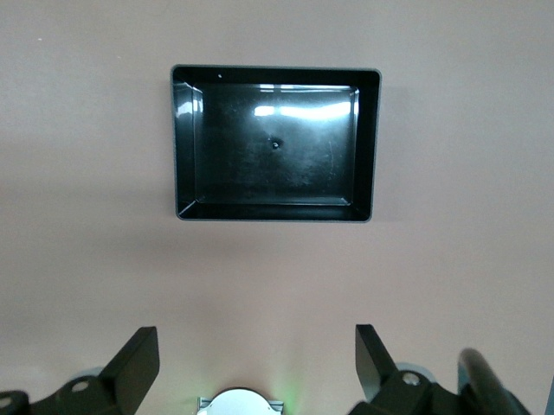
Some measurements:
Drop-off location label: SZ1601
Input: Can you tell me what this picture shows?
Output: A shiny black rectangular tray sits on a plain pale surface, with dark gripper parts visible along the bottom edge.
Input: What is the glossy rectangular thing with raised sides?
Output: A black tray
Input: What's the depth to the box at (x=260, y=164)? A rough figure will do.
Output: 632 millimeters.
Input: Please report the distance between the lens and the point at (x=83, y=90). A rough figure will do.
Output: 602 millimeters.
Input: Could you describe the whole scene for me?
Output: An empty-looking black tray with a glossy finish rests on a smooth, light beige surface, and bright light reflects off its inside. Dark gripper parts reach in from the lower left and lower right, with a rounded white piece between them at the bottom.
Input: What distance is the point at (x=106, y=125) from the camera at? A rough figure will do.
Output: 616 millimeters.
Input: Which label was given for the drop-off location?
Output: The drop-off location label is SZ1601.
